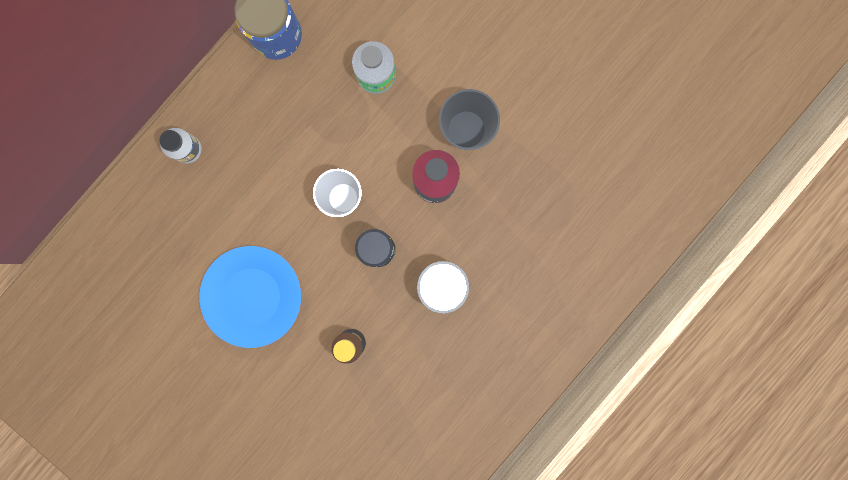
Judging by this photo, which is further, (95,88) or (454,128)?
(95,88)

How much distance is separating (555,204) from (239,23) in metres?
0.539

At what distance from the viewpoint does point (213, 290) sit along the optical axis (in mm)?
1418

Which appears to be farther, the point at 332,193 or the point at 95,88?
the point at 95,88

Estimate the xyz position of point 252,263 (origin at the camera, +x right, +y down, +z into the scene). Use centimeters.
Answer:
(-26.2, 3.6, 142.2)

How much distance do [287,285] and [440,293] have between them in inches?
9.91

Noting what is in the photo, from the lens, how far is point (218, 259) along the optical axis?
4.644 feet

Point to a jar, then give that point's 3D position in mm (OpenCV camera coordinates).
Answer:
[269, 26], at (-215, -297, 1297)

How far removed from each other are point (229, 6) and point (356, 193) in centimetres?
87.8

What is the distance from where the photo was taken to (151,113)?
2.173 metres

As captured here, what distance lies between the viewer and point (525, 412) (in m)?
1.424

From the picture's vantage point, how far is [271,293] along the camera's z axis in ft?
4.675

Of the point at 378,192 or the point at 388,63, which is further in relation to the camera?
the point at 378,192

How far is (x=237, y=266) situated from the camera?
1422 mm

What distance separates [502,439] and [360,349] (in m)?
0.274

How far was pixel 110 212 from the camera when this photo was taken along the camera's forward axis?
1432 mm

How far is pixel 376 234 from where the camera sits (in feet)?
4.257

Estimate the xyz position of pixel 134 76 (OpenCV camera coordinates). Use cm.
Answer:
(-60.2, -34.0, 193.8)
